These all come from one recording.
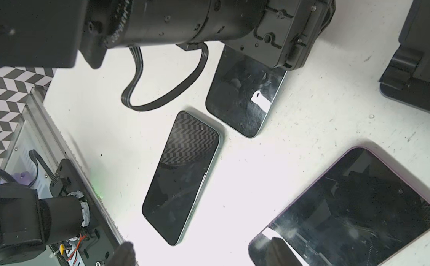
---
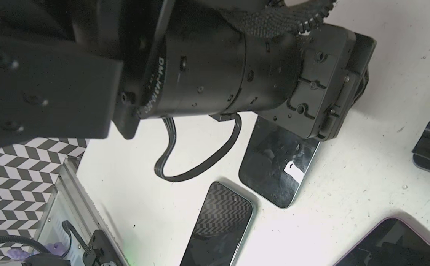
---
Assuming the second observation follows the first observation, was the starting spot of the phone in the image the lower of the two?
no
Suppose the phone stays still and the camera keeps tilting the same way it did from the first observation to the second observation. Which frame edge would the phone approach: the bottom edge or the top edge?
the bottom edge
